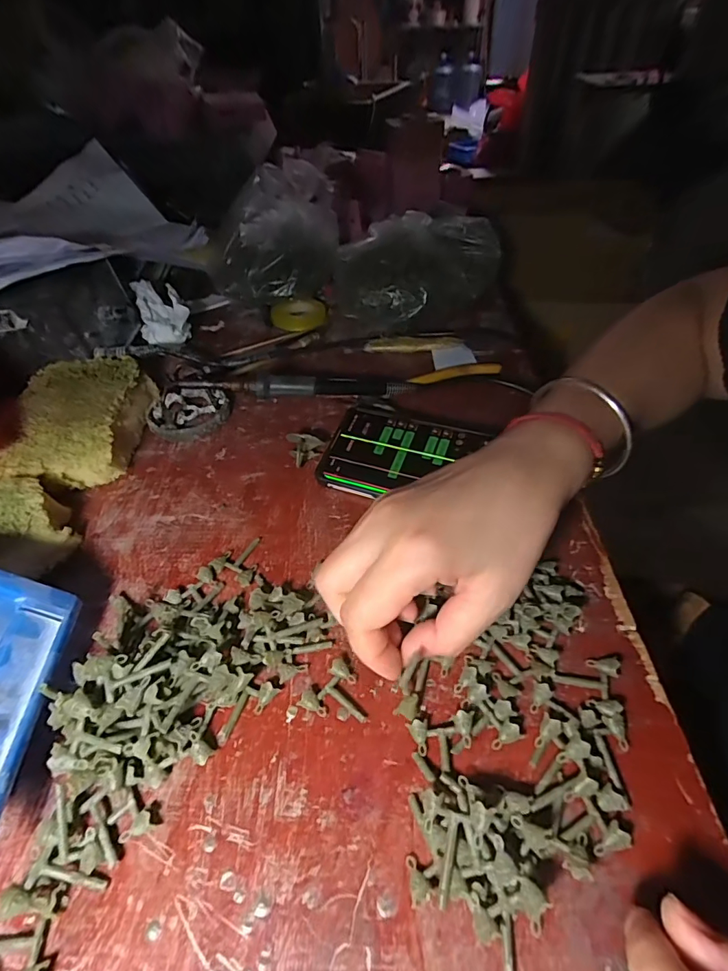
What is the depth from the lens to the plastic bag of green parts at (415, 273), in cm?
49.4
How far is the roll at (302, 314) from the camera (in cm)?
52.7
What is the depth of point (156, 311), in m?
0.471
